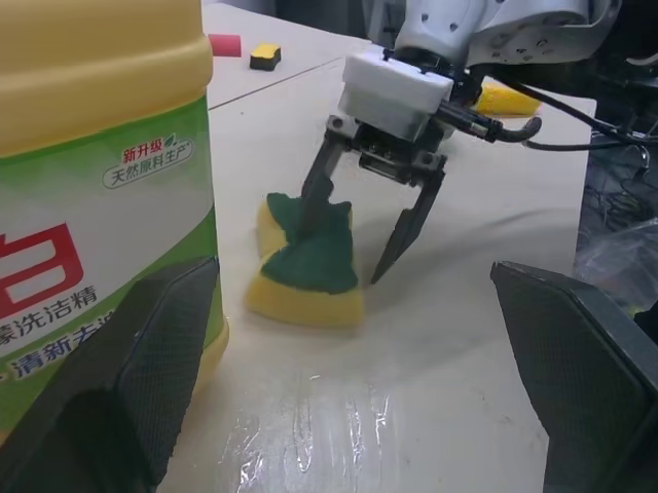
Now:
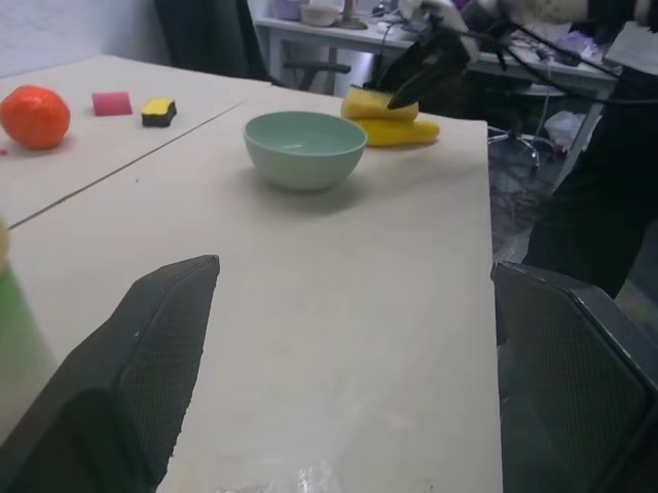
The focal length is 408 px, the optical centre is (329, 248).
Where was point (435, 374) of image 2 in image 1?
hidden
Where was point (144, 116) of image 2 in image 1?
[252, 58]
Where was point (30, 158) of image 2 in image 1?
hidden
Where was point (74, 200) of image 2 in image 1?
hidden
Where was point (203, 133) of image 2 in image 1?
[303, 80]
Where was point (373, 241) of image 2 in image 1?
[456, 197]
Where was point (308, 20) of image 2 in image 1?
out of view
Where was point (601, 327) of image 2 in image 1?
on the gripper
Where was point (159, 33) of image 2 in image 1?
out of view
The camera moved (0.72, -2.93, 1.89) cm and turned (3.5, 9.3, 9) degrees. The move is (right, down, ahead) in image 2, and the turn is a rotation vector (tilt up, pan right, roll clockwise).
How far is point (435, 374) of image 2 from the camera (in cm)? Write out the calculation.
In image 1: hidden, so can't triangulate
Estimated depth ≈ 24.1 cm
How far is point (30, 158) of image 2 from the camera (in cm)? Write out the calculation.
In image 1: hidden, so can't triangulate
Estimated depth ≈ 42.1 cm
